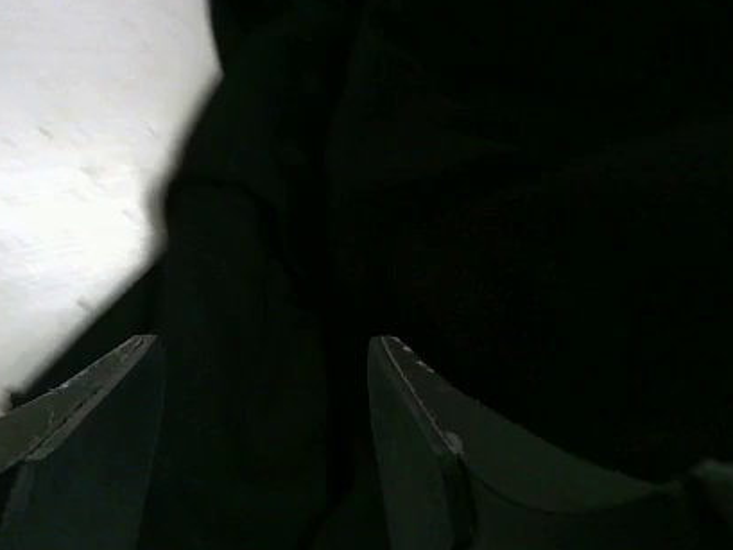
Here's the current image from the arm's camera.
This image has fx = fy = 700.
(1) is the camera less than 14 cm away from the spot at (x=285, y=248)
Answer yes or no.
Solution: no
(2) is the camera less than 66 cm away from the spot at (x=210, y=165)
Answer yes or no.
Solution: yes
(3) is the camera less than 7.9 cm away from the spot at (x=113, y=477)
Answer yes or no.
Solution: no
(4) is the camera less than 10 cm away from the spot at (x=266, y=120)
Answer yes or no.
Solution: no
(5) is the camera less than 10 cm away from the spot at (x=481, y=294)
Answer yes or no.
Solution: no
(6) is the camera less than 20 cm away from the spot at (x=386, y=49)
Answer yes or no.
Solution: no
